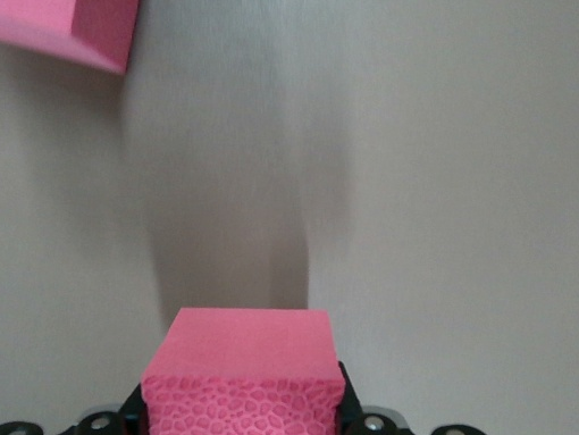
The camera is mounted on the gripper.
Q: Between the point at 227,276 and the point at 183,268, what's the distance?
Options: 2.1 cm | 3.9 cm | 1.1 cm
A: 2.1 cm
Q: Tell me if the point at 93,42 is beyond 20 cm from the camera.
Options: Yes | No
A: No
Q: Check: the point at 563,172 nearer than 10 cm to camera?
Options: No | Yes
A: No
Q: What is the Euclidean distance between the point at 127,95 and the point at 59,336?
Options: 11.8 cm | 7.4 cm | 18.7 cm
A: 11.8 cm
Q: Estimate the distance from the camera to the point at 227,276.
Options: 5.4 cm | 10.5 cm | 2.7 cm | 20.7 cm
A: 20.7 cm
